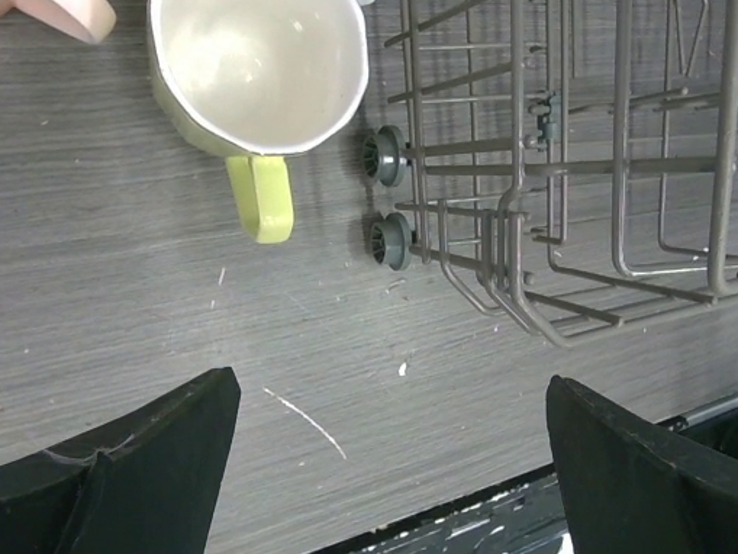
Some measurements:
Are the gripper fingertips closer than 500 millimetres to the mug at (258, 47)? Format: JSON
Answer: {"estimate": true}
